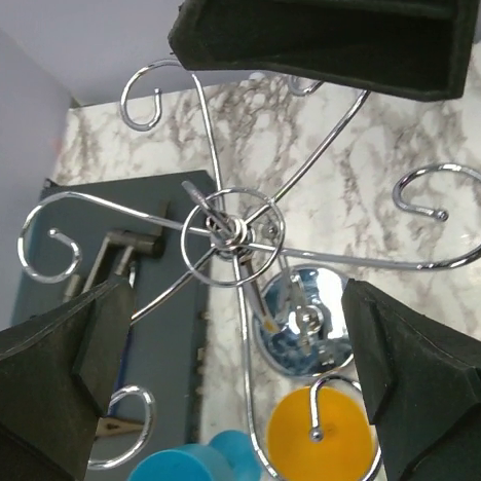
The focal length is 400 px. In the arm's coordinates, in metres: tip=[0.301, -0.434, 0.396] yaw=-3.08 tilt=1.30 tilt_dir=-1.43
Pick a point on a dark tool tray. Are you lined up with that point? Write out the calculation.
Dark tool tray: at (168, 341)
Where the gripper would land, going straight down: (330, 373)
Error right in the image: about -0.197 m
Error up in the image: about 0.040 m
Image right, in the arm's axes = (cos(yaw), sin(yaw)) = (cos(-3.08), sin(-3.08)) = (-0.998, -0.062)
Image up, in the arm's axes = (-sin(yaw), cos(yaw)) = (0.062, -0.998)
Move = error right * image right + error up * image up = -0.197 * (-0.998, -0.062) + 0.040 * (0.062, -0.998) = (0.199, -0.028) m
Target = tip + move = (0.301, -0.434) + (0.199, -0.028) = (0.500, -0.462) m
Distance to move = sqrt(0.199^2 + (-0.028)^2) = 0.201 m
Lined up (within 0.02 m)? 0.201 >= 0.02, so no
